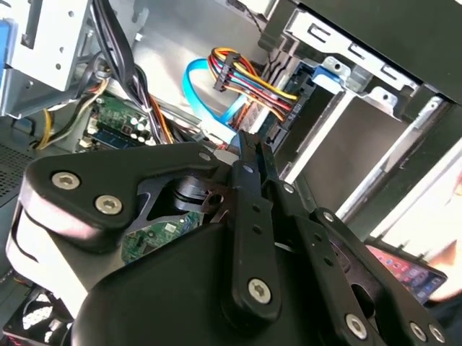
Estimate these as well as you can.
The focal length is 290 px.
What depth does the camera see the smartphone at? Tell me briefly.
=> 43.6cm from the camera.
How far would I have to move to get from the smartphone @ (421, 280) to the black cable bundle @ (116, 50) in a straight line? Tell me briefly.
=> Straight line: 51.2cm.
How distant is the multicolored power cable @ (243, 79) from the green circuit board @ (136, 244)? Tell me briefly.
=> Straight line: 31.8cm.
